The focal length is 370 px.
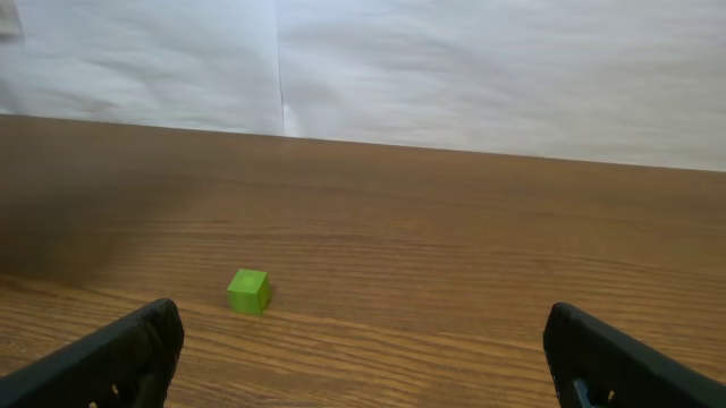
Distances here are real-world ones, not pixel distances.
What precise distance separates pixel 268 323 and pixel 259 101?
441mm

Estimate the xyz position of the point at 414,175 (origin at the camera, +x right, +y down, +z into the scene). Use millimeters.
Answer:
(78, -48, 544)

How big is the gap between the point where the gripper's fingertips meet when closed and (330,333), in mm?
216

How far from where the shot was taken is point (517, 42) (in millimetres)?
529

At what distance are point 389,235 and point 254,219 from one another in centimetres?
16.1

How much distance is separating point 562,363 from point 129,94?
0.78m

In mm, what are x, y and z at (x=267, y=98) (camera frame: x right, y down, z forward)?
(-160, -187, 630)

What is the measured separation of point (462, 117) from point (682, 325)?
39.1 centimetres

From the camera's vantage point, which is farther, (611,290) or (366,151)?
(366,151)

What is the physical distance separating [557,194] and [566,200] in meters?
0.01

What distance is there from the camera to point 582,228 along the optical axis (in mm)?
437

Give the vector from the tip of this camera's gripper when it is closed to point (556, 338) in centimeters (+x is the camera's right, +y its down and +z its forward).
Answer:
(4.9, 0.2, -0.7)

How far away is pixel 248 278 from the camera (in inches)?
12.45

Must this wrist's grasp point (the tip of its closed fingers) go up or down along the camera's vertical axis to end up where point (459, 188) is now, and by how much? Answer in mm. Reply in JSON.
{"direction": "up", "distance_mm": 57}

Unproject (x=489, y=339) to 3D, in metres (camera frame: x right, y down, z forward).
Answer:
(0.104, 0.107, 0.301)

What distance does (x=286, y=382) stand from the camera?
0.866ft

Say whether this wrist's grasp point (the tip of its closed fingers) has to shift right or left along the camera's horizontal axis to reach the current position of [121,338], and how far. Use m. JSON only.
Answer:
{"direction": "left", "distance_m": 0.050}

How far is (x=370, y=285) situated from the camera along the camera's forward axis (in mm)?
351

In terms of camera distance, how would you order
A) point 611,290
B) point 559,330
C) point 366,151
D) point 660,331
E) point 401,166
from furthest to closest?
point 366,151 > point 401,166 > point 611,290 > point 660,331 > point 559,330

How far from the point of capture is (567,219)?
0.45 m

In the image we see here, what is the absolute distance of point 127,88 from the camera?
66.0cm

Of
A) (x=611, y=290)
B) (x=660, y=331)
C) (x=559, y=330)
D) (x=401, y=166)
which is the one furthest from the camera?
(x=401, y=166)

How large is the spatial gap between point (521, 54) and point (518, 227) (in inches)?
10.61

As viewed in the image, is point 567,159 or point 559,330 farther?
point 567,159

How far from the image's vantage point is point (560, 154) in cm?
60.4

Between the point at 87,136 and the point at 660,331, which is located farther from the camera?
the point at 87,136

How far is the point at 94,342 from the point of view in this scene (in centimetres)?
7.3
